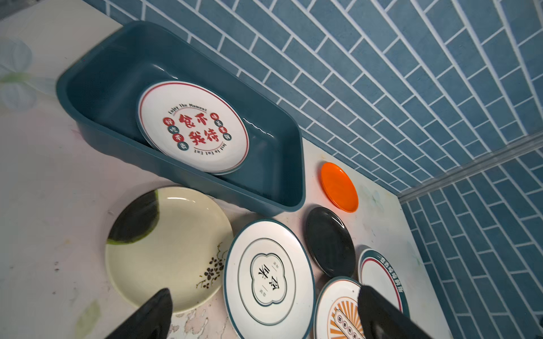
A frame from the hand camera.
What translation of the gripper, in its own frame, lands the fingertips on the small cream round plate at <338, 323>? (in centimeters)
Right 13.9 centimetres, down 27.9 centimetres and forward 14.2 centimetres
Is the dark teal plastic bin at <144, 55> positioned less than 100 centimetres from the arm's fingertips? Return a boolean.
True
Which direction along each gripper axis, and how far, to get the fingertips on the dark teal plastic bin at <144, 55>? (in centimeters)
Left 20.9 centimetres, up 13.0 centimetres and forward 34.2 centimetres
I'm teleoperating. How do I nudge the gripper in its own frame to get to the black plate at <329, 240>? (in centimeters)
Right 15.1 centimetres, down 21.0 centimetres and forward 26.8 centimetres
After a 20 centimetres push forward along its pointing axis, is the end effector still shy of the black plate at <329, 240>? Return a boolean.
True
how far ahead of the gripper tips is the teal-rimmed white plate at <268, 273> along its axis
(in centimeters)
15.7 centimetres
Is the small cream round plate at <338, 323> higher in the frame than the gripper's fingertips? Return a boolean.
False
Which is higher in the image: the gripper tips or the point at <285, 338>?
The gripper tips
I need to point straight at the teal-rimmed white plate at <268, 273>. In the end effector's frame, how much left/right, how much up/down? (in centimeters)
Right 1.0 centimetres and down 17.3 centimetres
